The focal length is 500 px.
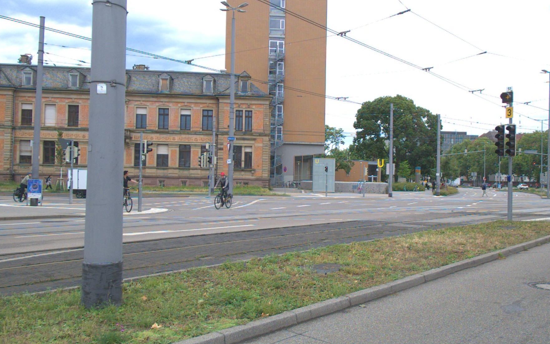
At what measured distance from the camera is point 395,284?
6.71 meters

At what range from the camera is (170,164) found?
60.4 metres

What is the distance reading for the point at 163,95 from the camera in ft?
197

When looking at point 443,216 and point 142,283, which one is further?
point 443,216

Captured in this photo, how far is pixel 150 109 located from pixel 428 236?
5224 centimetres

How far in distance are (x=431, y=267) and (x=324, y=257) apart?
1.82 meters

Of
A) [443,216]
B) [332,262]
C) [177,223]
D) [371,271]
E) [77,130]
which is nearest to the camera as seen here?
[371,271]

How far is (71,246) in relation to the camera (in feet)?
34.1

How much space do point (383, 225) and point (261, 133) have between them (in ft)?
146

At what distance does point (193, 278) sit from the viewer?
712cm

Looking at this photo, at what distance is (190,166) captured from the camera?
199 ft

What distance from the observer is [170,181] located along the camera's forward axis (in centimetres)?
6036

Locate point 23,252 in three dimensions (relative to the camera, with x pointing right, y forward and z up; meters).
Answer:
(-4.59, 9.26, -1.40)

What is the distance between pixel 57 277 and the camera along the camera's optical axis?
7263 mm

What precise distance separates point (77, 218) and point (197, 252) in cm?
1058

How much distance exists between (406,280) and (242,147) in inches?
2121

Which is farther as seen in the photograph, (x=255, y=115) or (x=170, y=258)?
(x=255, y=115)

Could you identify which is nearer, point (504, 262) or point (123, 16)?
point (123, 16)

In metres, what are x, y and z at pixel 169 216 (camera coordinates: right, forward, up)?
(-4.35, 20.86, -1.73)

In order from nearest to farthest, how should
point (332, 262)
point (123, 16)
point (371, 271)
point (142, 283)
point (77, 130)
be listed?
point (123, 16)
point (142, 283)
point (371, 271)
point (332, 262)
point (77, 130)

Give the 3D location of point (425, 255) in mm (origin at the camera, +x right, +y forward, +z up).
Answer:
(2757, 9170, -1459)

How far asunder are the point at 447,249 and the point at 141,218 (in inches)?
479

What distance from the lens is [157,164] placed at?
198 ft
